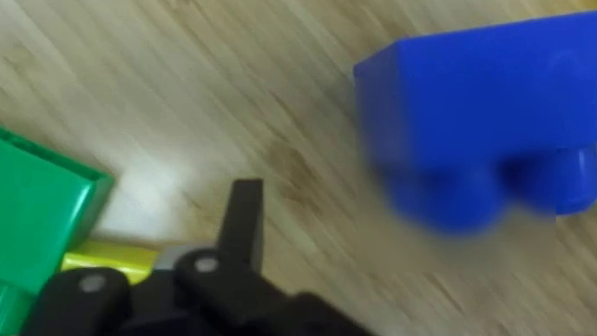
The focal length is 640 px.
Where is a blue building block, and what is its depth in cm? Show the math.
Position in the image: (488, 99)
Edges: (477, 28), (504, 208)
Span in the image = √((504 − 477)² + (208 − 28)²) = 182 px
Physical span ≈ 5.2 cm
Depth = focal length × physical span ÷ span in the image = 640 × 5.2 ÷ 182 = 18.3 cm
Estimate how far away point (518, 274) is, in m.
0.24
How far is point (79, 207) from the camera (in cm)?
18.8
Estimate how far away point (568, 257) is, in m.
0.24
